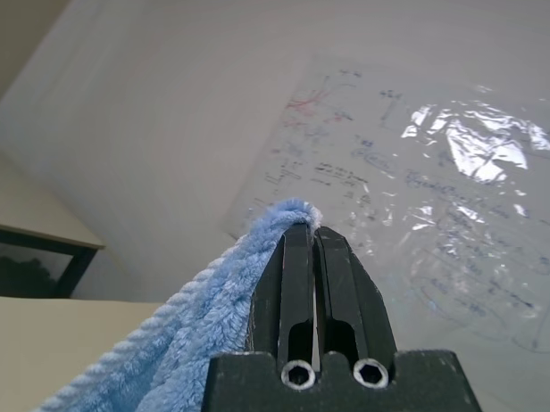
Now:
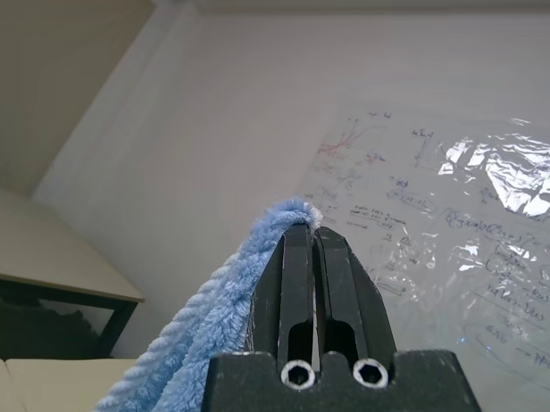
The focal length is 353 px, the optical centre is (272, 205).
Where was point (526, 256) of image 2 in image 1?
[473, 217]
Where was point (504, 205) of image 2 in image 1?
[459, 169]
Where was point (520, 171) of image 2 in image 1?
[476, 138]
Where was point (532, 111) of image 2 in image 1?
[495, 80]
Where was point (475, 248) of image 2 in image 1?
[429, 208]
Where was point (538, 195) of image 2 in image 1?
[491, 161]
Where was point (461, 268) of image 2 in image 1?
[414, 227]
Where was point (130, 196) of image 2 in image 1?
[90, 143]
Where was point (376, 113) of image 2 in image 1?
[347, 71]
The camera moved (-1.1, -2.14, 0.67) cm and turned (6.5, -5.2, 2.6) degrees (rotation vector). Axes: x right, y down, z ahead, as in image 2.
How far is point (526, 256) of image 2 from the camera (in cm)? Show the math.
In image 1: (473, 217)
Lens distortion: small
Corrected for the turn = (473, 217) rotated by (-6.5, 5.2, -2.6) degrees = (521, 249)
Disparity in y = 249 - 256 = -7 px, too small to triangulate
Depth by eye ≈ 98.6 cm
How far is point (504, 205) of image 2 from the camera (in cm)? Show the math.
In image 1: (459, 169)
Lens distortion: small
Corrected for the turn = (459, 169) rotated by (-6.5, 5.2, -2.6) degrees = (500, 199)
Disparity in y = 199 - 205 = -6 px, too small to triangulate
Depth by eye ≈ 106.7 cm
